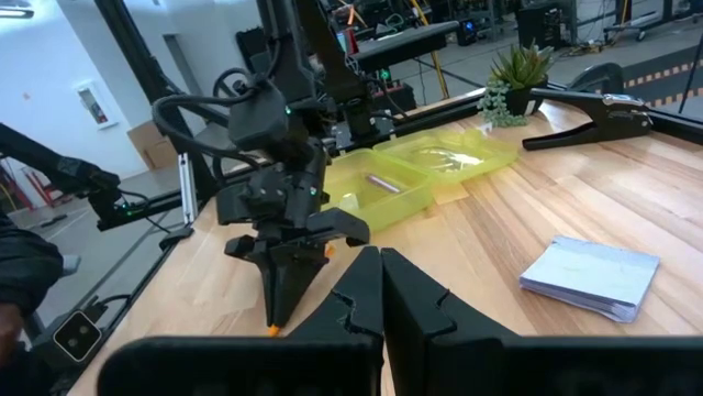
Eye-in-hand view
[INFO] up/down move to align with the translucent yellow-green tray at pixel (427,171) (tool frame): down by 3 inches
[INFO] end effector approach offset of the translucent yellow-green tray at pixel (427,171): 14 inches
